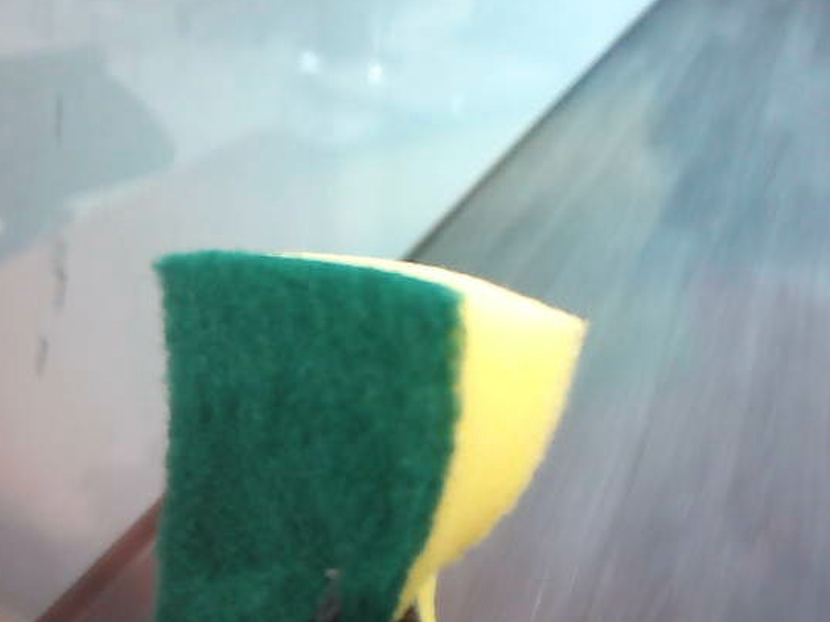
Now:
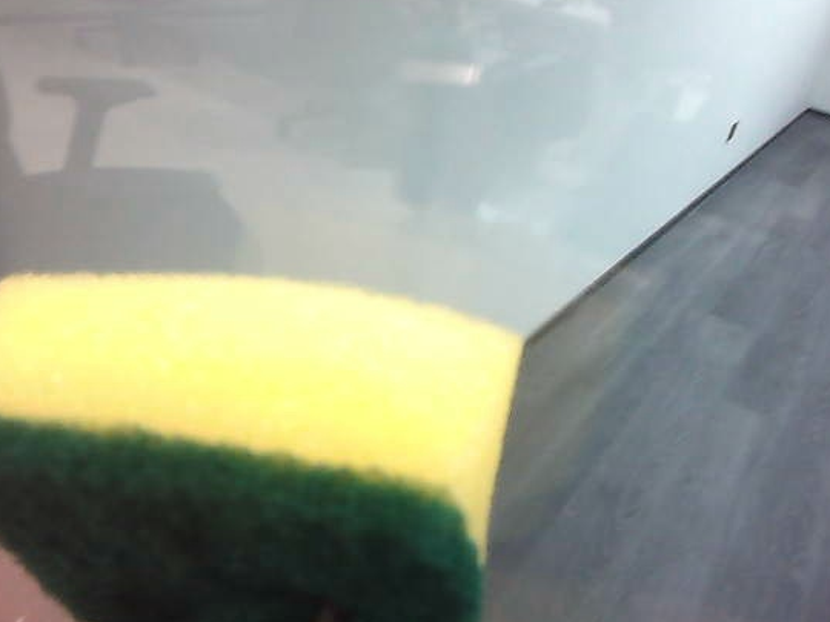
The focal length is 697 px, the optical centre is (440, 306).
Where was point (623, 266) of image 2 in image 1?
[553, 111]
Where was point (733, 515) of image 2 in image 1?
[679, 318]
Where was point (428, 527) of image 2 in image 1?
moved
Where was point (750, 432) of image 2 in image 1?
[690, 244]
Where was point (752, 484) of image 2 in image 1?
[695, 290]
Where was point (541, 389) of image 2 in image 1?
[487, 238]
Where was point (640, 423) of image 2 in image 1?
[585, 253]
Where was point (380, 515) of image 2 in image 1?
moved
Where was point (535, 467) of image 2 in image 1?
hidden
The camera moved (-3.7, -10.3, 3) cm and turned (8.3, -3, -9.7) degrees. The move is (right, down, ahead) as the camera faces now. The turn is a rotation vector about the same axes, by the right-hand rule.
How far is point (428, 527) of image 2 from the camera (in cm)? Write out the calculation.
In image 1: it moved, so can't triangulate
Depth ≈ 8.8 cm
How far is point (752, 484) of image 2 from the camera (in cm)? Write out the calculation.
In image 1: (695, 290)
Lens distortion: small
Without the rotation = (695, 290) rotated by (-8.3, 3, 9.7) degrees = (731, 440)
Shift in y = 440 − 484 = -44 px
Pixels from centre = 440 − 306 = 134 px
Depth = (focal length × move down − pixels from centre × move ahead) ÷ shift = (697 × (-10.3) − 134 × 3) ÷ (-44) = (-7179.1 − 402) ÷ (-44) = -7581.1 ÷ (-44) = 172.3 cm
